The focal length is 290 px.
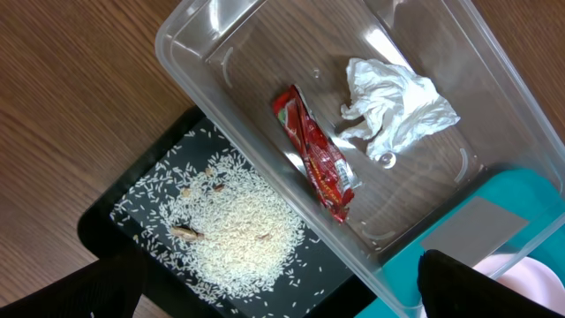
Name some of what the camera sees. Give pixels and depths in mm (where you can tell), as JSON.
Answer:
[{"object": "red snack wrapper", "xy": [318, 159], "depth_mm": 277}, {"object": "black tray", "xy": [115, 221], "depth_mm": 307}, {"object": "clear tub", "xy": [203, 62]}, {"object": "crumpled white tissue", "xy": [397, 110], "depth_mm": 246}]

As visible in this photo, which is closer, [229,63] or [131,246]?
[229,63]

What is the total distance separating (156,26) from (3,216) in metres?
0.26

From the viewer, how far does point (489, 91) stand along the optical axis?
26.6 centimetres

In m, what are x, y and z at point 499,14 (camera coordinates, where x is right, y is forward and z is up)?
(0.222, 0.293, 0.150)

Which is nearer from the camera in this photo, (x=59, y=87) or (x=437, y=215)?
(x=59, y=87)

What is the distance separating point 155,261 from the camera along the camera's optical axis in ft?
1.05

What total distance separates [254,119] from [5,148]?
255 mm

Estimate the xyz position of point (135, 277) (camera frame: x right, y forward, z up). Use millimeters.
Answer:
(-47, 89, -37)

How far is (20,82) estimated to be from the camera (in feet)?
0.91

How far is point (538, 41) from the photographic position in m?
0.30

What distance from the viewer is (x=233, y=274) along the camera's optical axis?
1.074 feet

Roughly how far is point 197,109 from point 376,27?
197 mm

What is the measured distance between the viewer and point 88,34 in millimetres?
271

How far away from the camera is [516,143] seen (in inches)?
11.96

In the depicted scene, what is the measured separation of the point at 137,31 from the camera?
0.896 ft

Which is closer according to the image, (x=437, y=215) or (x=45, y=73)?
(x=45, y=73)

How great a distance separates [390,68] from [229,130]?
0.15 meters
